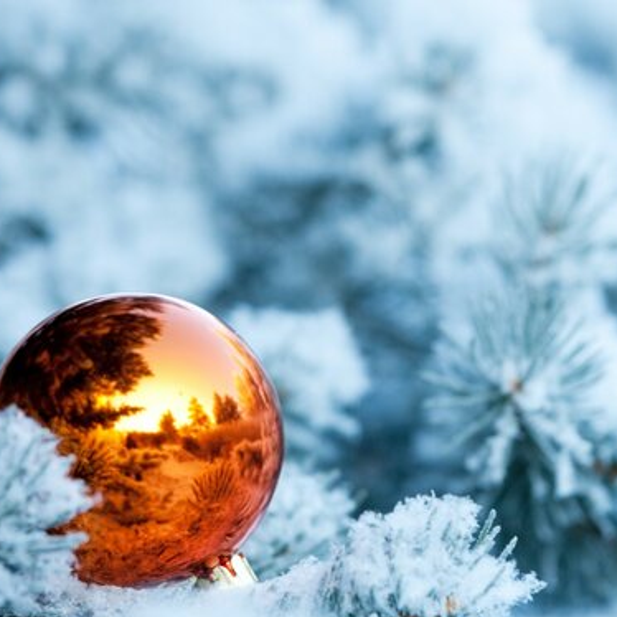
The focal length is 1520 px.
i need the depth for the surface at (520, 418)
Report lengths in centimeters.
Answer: 40.0 centimeters from the camera.
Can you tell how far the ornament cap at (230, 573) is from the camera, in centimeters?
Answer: Its depth is about 32.6 centimeters.
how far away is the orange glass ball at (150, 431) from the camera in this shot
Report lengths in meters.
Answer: 0.308 meters from the camera.
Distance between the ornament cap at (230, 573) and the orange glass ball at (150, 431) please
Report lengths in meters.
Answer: Around 0.039 meters, point to point.
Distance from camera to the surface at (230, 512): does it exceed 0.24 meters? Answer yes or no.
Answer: Yes.
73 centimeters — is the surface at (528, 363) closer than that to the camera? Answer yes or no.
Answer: Yes.
